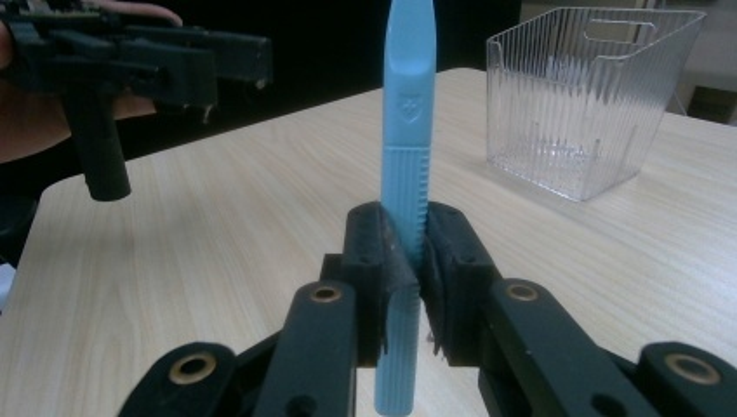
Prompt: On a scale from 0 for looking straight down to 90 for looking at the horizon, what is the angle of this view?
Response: Approx. 55°.

